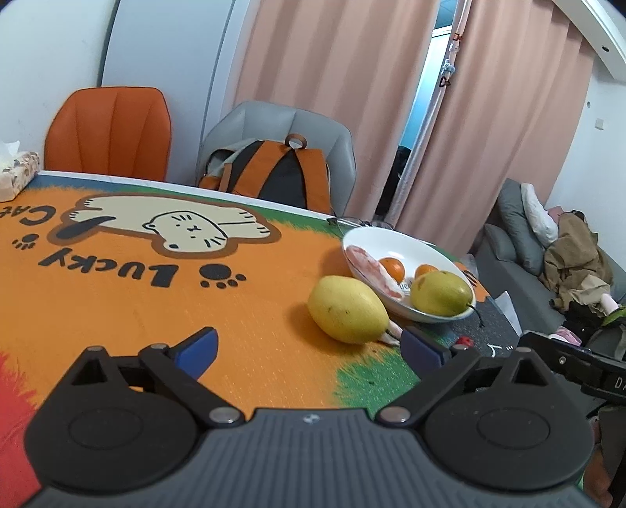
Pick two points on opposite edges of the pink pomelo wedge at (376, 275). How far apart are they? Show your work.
Real size ≈ 9.0 cm
Opposite edges: (347, 247), (401, 299)
Size in pixels = sqrt((401 - 347)^2 + (299 - 247)^2) = 75 px
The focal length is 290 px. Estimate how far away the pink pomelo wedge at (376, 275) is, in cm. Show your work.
Depth = focal length * real size / size in pixels = 290 * 9.0 / 75 = 34.8 cm
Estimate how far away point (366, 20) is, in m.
1.11
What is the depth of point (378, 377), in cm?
25.6
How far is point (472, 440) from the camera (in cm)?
4.6
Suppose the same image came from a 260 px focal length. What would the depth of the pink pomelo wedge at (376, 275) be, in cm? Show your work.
Depth = focal length * real size / size in pixels = 260 * 9.0 / 75 = 31.2 cm
